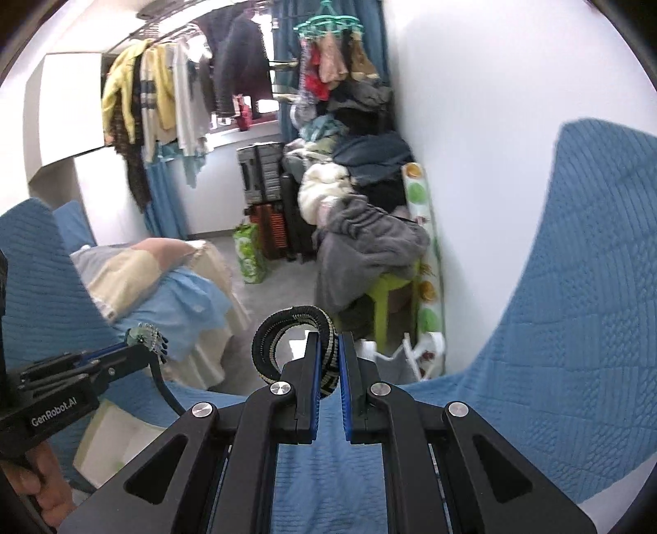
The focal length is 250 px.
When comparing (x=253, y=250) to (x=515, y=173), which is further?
(x=253, y=250)

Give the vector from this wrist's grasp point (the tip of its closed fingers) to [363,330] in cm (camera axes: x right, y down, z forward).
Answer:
(16.6, 20.9, 94.9)

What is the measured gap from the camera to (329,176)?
3.702ft

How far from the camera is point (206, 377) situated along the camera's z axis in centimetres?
77.4

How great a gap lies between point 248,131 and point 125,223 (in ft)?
4.758

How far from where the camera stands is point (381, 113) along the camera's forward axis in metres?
1.247

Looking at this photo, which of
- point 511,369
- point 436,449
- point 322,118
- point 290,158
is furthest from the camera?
point 290,158

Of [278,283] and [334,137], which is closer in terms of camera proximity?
[334,137]

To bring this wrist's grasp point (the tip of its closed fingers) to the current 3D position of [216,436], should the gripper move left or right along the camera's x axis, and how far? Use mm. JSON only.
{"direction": "left", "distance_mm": 35}

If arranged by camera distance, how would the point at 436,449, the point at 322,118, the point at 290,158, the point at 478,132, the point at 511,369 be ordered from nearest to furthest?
1. the point at 436,449
2. the point at 511,369
3. the point at 478,132
4. the point at 322,118
5. the point at 290,158

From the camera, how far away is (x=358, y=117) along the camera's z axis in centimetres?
125.4

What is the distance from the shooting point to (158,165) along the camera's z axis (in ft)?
6.035

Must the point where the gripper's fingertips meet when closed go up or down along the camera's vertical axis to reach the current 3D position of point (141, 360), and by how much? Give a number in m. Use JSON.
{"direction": "down", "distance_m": 0.025}

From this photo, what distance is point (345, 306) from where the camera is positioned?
857 mm

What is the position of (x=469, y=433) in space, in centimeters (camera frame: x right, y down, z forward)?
(4.1, 4.5, 5.3)

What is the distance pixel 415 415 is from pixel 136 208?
2787 millimetres

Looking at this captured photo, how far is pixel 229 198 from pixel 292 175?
39.76 inches

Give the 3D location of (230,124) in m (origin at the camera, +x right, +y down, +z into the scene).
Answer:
(-0.788, -1.252, 1.733)

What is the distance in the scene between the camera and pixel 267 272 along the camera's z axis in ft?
5.563

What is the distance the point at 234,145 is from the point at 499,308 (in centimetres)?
221.5

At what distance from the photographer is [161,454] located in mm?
45

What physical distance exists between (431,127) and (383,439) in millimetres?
998

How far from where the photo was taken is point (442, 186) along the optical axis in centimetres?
77.7

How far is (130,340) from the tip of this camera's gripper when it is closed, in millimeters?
145

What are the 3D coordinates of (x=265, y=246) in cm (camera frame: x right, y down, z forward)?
(-42.1, -19.9, 175.1)

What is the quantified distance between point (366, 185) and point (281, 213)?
0.781m
